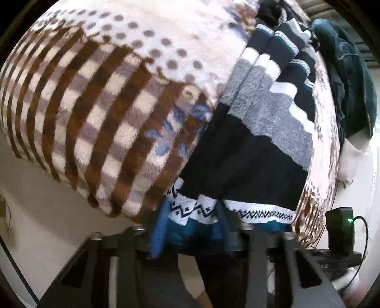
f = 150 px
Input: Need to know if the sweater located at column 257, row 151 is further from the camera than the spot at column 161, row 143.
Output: yes
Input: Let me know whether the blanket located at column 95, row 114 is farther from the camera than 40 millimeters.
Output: yes
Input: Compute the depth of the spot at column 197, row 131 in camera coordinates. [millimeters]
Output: It's 129 millimeters away.
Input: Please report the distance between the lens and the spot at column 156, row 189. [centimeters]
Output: Its depth is about 12.6 centimeters.
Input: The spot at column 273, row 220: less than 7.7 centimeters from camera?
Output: no
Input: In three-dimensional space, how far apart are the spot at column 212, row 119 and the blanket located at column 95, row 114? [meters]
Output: roughly 0.103 meters
